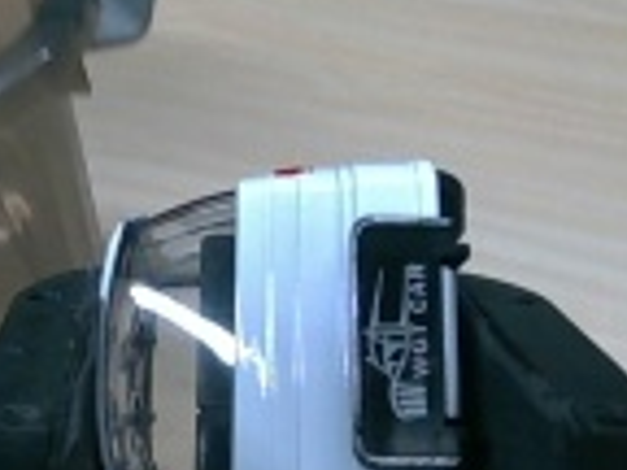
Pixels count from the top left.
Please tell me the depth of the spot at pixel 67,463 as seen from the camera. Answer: Close to 7.3 centimetres.
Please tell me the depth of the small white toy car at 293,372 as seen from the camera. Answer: Close to 8.7 centimetres.
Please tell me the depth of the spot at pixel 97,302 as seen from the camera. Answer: Close to 9.3 centimetres.
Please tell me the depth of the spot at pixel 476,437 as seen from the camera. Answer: Close to 8.9 centimetres.
